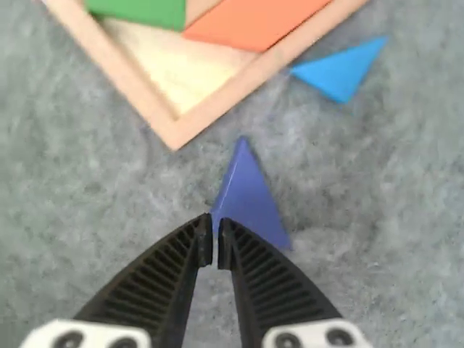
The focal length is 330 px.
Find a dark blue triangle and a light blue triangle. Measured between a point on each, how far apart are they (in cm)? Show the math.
Dark blue triangle: pixel (250, 199), depth ≈ 16.0 cm
Light blue triangle: pixel (341, 69), depth ≈ 15.3 cm
Difference in the image plane ≈ 7.4 cm
Depth difference = 16.0 − 15.3 = 0.7 cm
Distance = √(difference in the image plane² + depth difference²) = √(7.4² + 0.7²) = 7.4 cm
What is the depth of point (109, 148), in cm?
14.3
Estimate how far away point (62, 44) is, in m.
0.129
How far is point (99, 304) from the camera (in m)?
0.082
